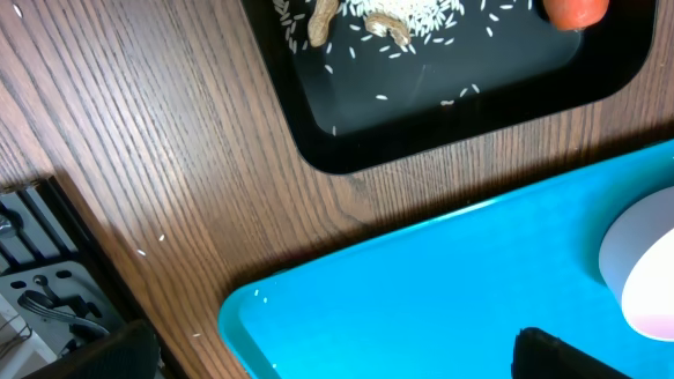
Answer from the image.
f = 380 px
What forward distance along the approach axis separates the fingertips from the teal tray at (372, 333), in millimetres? 178 mm
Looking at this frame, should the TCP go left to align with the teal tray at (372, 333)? no
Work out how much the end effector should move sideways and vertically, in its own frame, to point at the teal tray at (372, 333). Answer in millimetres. right: 32 mm / down: 172 mm
